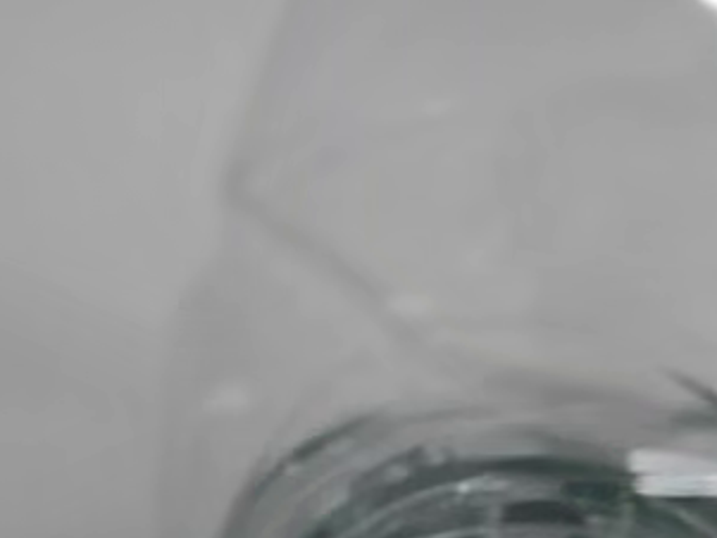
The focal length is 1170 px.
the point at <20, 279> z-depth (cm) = 31.4
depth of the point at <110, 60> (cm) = 43.7
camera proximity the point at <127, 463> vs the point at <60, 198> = point at <127, 463>
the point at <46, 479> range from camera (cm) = 24.9
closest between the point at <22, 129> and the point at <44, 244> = point at <44, 244>
